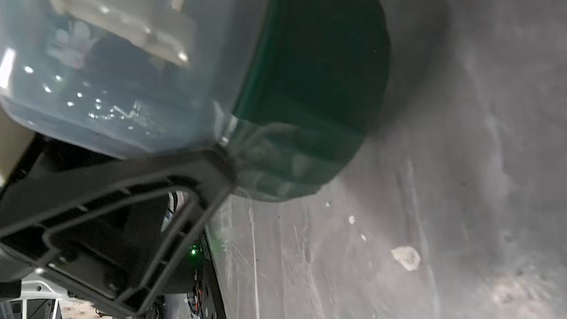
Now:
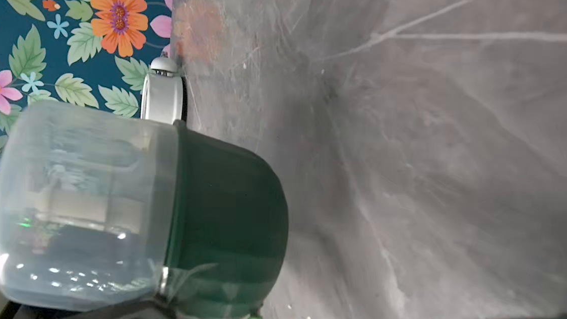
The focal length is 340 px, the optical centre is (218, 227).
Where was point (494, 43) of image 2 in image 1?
out of view
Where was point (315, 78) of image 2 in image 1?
out of view
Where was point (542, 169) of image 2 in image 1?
out of view
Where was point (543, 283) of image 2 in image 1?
out of view
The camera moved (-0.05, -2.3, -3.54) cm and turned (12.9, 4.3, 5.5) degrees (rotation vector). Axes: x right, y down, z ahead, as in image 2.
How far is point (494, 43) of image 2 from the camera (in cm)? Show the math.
Match in image 1: out of view, so can't triangulate
Estimated depth: about 10.6 cm
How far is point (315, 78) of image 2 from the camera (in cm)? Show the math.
Match in image 1: out of view, so can't triangulate
Estimated depth: about 19.0 cm
